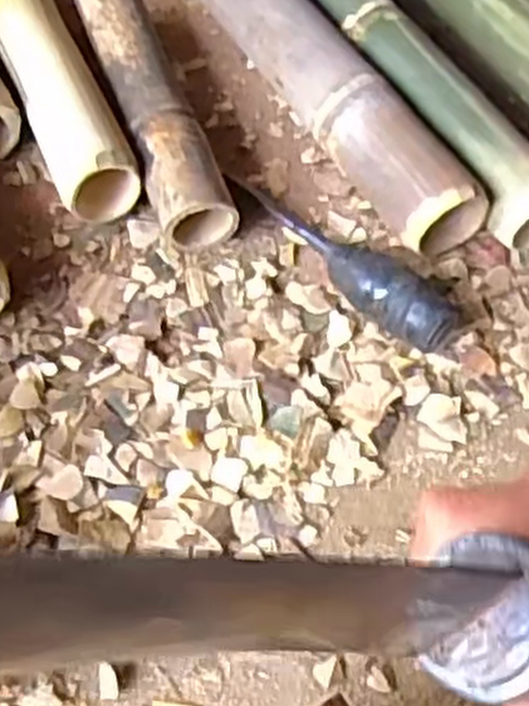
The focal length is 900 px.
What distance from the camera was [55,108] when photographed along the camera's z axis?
58.0 cm

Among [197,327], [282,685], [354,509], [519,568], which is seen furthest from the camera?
[197,327]

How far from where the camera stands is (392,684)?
46.4 centimetres

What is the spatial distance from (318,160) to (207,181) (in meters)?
0.103

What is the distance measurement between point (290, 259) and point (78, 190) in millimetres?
143

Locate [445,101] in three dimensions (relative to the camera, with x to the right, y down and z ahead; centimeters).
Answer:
(11.7, -16.4, 59.3)

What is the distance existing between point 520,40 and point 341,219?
0.590 ft

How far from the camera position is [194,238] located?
0.577 m

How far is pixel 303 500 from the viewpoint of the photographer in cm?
51.2

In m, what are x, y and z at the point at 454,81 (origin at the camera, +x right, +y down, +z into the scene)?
(0.125, -0.180, 0.606)

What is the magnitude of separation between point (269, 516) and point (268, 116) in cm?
30.0

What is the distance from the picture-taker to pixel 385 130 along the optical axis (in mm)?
568

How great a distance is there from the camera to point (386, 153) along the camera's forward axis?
56.2cm

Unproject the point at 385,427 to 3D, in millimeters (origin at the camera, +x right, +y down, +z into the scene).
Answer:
(70, 43, 534)

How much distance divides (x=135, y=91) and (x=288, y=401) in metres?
0.238

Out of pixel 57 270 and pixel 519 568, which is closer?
pixel 519 568

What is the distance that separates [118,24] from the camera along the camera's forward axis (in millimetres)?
626

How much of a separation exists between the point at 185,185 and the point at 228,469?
0.578 ft

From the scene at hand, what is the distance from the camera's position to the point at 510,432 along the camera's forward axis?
53.8 cm

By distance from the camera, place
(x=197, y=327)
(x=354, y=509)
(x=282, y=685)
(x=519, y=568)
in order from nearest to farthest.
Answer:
1. (x=519, y=568)
2. (x=282, y=685)
3. (x=354, y=509)
4. (x=197, y=327)

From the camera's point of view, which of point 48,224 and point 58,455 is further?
point 48,224

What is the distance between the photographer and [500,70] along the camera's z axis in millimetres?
665

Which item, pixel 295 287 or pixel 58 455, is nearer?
pixel 58 455
